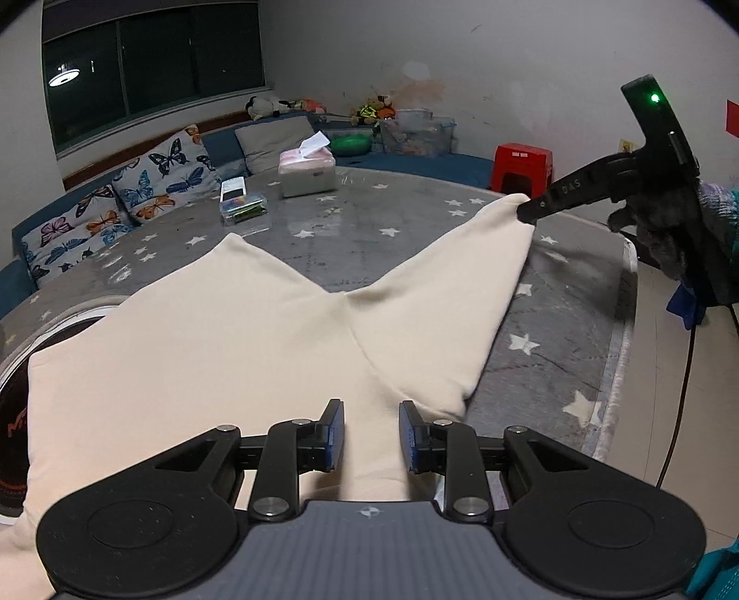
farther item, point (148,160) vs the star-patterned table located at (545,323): point (148,160)
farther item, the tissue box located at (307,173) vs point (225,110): point (225,110)
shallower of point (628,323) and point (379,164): point (628,323)
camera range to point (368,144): 6.8 ft
